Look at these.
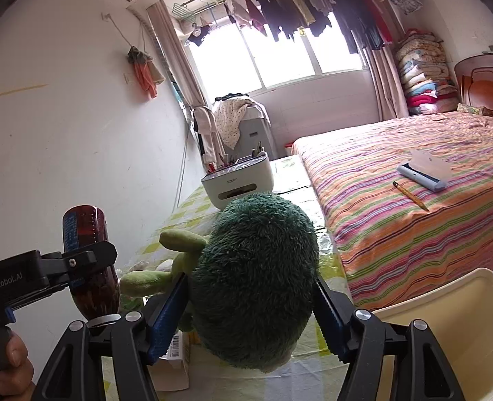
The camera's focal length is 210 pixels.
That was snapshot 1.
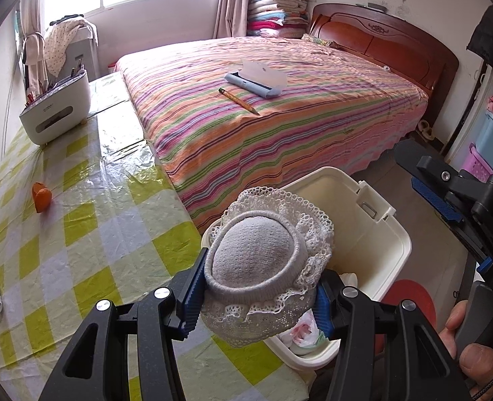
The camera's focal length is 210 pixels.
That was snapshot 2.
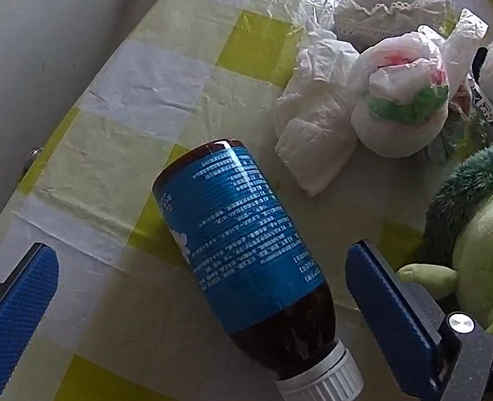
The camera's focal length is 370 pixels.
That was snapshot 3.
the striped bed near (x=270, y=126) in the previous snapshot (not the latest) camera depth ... 37 centimeters.
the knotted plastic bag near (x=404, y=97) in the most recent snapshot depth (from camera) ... 12 centimeters.
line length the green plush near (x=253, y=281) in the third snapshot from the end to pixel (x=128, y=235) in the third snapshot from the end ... 92 centimeters.
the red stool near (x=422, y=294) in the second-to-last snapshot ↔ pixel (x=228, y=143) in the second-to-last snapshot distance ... 59 centimeters.
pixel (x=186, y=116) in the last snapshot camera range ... 19 centimeters.
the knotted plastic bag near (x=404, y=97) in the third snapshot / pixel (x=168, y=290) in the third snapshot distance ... 12 centimeters.
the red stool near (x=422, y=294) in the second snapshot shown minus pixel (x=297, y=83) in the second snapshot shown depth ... -16 centimeters.
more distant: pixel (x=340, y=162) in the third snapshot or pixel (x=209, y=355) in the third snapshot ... Pixel (x=340, y=162) in the third snapshot.
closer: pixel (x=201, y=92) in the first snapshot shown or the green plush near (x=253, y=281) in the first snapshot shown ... The green plush near (x=253, y=281) in the first snapshot shown.
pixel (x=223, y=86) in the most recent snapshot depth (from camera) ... 20 centimeters.
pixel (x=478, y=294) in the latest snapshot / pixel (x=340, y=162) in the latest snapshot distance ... 9 centimeters.
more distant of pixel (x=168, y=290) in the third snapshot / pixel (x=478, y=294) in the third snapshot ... Pixel (x=168, y=290) in the third snapshot.
